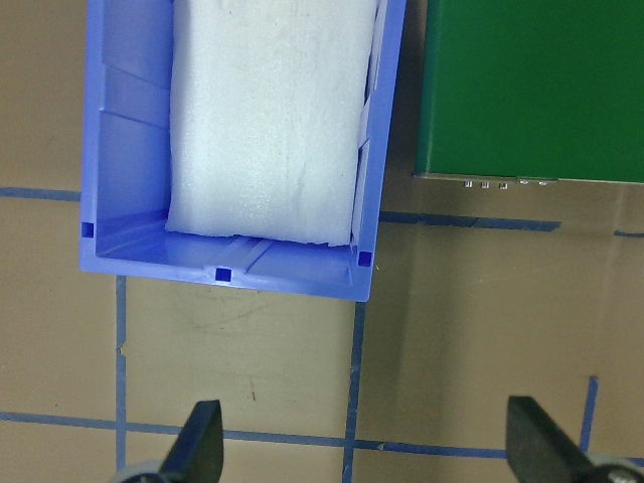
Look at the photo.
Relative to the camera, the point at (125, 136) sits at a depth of 34.2cm.
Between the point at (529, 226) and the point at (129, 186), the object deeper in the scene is the point at (529, 226).
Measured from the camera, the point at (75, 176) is 45.0cm away.
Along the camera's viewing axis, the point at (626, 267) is 45.0cm out.
